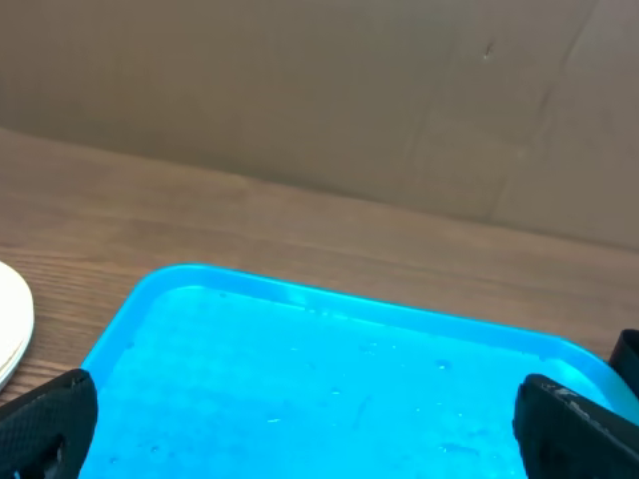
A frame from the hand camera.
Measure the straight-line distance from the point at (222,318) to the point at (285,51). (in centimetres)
34.2cm
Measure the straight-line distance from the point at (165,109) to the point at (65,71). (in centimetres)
13.6cm
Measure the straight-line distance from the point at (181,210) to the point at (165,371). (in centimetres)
23.7cm
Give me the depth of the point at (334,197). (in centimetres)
60.4cm
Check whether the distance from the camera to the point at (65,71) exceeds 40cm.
yes
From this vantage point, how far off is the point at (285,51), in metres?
0.522m
